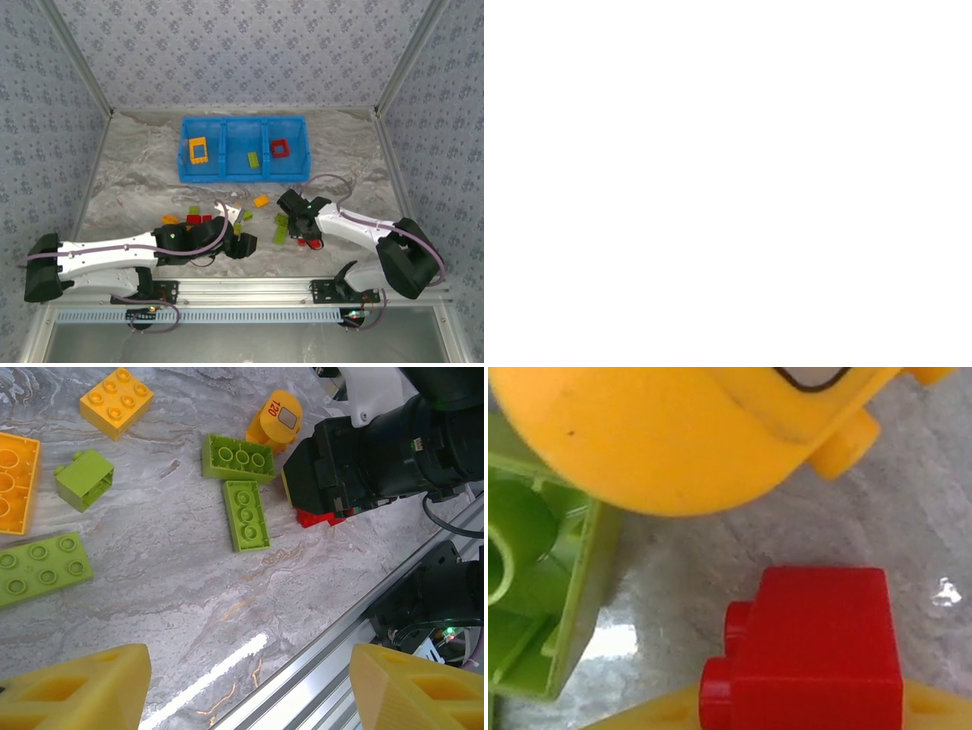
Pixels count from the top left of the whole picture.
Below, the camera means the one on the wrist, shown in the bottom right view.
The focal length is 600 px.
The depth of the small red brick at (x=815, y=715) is 6.7 cm.
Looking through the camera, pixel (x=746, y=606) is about 8.9 cm away.
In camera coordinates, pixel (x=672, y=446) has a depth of 6.3 cm.
